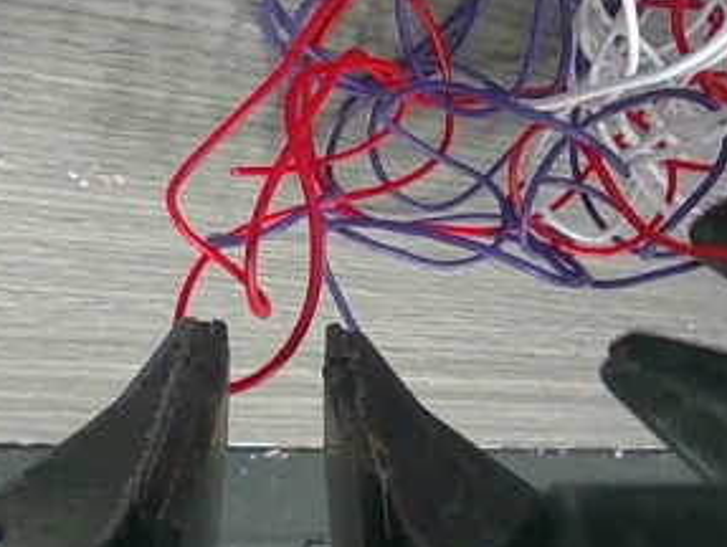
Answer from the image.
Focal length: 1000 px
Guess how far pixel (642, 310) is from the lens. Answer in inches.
Around 12.2 inches

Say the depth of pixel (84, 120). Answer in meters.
Around 0.195 meters

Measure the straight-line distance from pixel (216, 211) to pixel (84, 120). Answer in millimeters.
Around 39 millimeters

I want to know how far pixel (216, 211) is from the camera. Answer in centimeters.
Around 22.3 centimeters

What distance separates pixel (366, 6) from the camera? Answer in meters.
Around 0.202 meters

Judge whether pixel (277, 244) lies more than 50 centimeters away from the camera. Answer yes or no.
No

